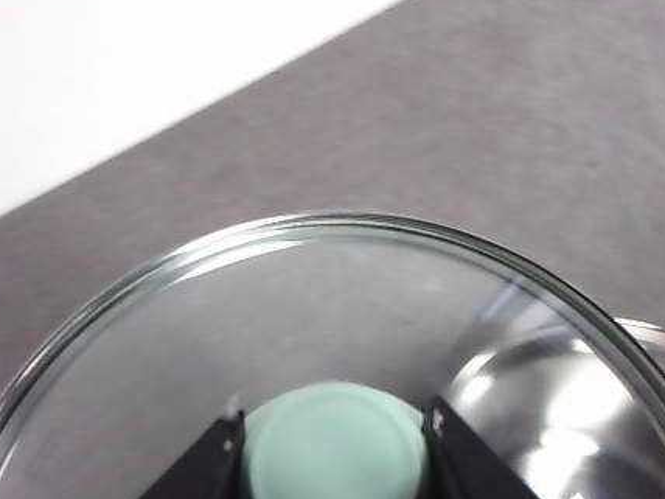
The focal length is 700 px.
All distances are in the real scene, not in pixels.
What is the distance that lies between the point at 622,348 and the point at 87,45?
0.480m

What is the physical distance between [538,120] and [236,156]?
0.266 metres

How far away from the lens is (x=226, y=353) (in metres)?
0.167

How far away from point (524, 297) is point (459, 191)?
16.10 inches

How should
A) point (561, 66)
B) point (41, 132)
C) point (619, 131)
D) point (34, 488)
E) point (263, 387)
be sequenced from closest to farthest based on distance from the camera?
1. point (34, 488)
2. point (263, 387)
3. point (41, 132)
4. point (619, 131)
5. point (561, 66)

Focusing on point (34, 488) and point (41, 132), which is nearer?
point (34, 488)

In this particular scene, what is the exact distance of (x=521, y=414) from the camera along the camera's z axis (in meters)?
0.154

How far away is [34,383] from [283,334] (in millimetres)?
56

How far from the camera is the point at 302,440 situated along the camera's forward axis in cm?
10.7

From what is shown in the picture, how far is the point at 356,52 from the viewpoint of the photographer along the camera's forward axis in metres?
0.694

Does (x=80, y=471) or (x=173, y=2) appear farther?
(x=173, y=2)

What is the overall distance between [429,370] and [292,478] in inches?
2.71

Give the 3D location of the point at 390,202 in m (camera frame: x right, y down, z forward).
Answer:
(0.047, -0.037, 0.564)

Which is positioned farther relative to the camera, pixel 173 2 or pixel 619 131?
pixel 619 131

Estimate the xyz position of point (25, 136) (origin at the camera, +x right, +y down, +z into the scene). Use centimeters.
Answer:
(-23.3, -8.6, 54.0)

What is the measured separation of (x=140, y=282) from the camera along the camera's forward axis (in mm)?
165

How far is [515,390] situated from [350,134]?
0.480 meters

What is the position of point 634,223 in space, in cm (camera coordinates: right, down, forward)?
(23.2, -2.0, 54.2)

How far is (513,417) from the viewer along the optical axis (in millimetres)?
153

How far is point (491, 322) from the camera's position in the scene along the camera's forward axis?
0.167 metres

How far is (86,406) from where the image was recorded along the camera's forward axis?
15.5cm

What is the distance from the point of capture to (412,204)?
0.562 metres

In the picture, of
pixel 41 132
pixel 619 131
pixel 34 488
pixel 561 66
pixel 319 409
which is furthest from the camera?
pixel 561 66
